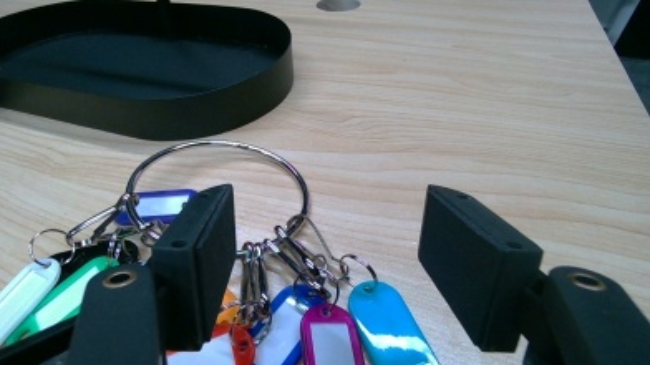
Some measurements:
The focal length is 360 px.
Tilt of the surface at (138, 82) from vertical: 89 degrees
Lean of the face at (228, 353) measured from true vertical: 81 degrees
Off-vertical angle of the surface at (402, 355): 86 degrees
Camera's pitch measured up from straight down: 47 degrees
